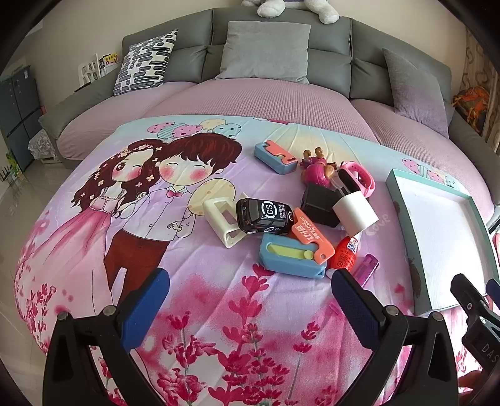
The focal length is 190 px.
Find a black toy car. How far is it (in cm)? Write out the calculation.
Pixel: (256, 216)
Edges: (264, 232), (265, 200)
Size in the image = sqrt((265 - 264)^2 + (232 - 200)^2) = 32 px
Real size ≈ 3.2 cm
Distance from the camera = focal length * real size / size in the image = 190 * 3.2 / 32 = 19.0 cm
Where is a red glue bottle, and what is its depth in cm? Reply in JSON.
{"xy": [344, 258], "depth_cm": 17.8}
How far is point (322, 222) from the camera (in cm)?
22.3
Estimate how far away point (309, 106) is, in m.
0.480
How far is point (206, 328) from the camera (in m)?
0.148
